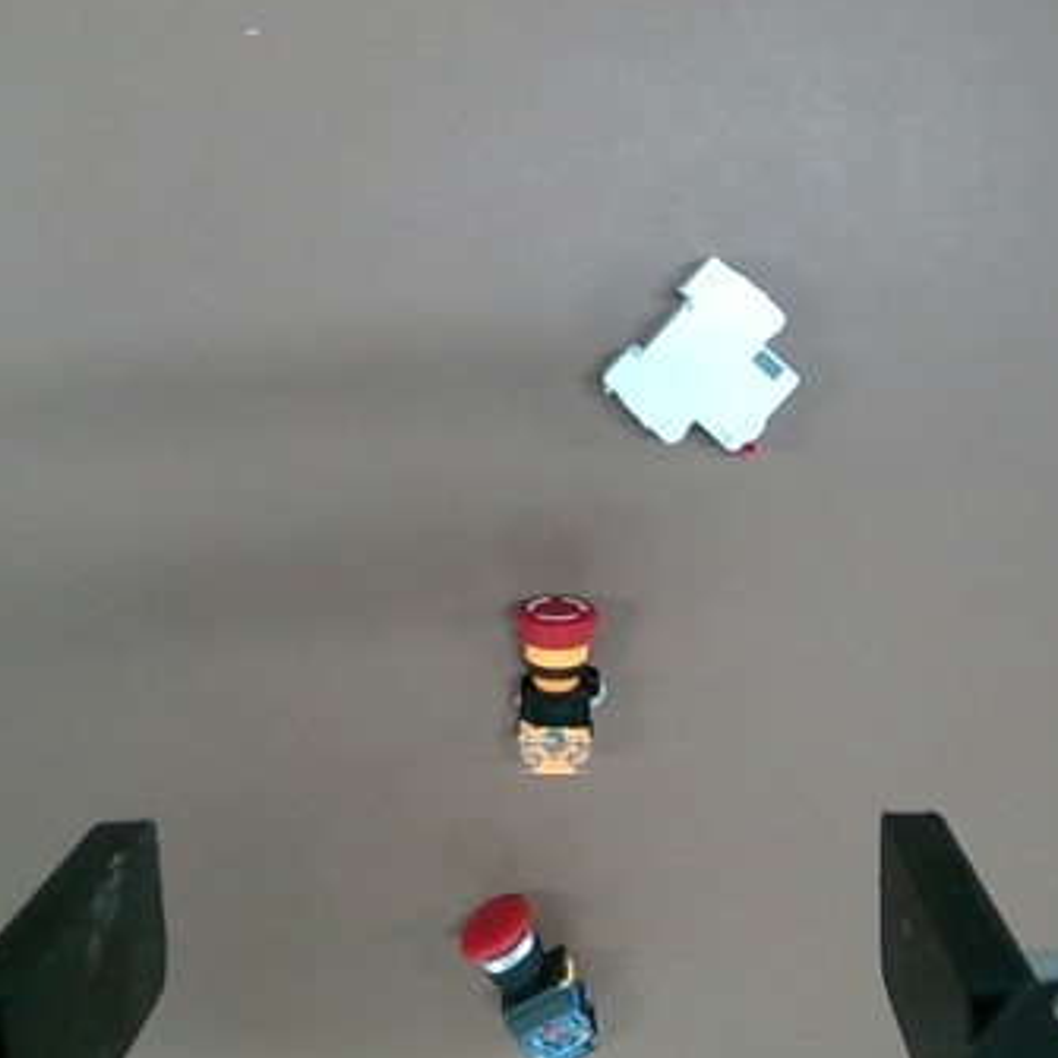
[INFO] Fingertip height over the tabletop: 16.2 inches
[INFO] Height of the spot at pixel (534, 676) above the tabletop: 0.7 inches
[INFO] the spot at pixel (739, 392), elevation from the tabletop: 1.3 inches
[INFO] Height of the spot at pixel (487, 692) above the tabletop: 0.0 inches
